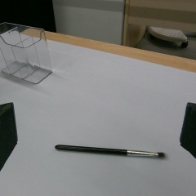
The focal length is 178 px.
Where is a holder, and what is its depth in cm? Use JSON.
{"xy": [18, 51], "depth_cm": 34.5}
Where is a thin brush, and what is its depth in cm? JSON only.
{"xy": [109, 150], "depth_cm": 24.7}
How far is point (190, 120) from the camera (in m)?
0.084
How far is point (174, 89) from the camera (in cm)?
34.0
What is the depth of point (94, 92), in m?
0.351
